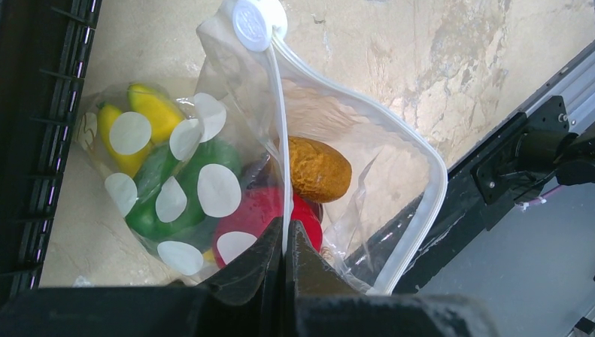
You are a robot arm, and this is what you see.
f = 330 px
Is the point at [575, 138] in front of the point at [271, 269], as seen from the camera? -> no
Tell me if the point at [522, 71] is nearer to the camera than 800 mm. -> yes
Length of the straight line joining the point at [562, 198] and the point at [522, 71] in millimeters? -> 250
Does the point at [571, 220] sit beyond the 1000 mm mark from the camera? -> no
